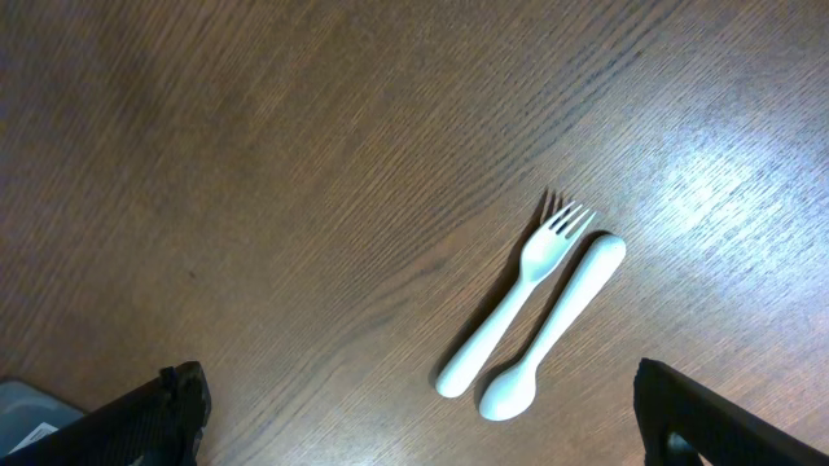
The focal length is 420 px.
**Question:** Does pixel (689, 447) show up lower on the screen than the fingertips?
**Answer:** Yes

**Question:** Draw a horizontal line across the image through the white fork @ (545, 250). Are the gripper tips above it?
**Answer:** No

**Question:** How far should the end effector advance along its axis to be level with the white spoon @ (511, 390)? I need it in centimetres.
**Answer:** 14.7 cm

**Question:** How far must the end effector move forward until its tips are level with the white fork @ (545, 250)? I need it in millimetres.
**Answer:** 156 mm

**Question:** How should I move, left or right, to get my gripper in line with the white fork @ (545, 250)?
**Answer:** Right

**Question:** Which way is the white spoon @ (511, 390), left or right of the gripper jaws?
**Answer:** Right

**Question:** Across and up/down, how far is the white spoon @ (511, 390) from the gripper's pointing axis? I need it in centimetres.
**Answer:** Right: 6.8 cm, then down: 14.9 cm

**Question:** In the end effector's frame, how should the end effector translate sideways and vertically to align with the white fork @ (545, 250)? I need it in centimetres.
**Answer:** Right: 8.1 cm, then down: 4.5 cm

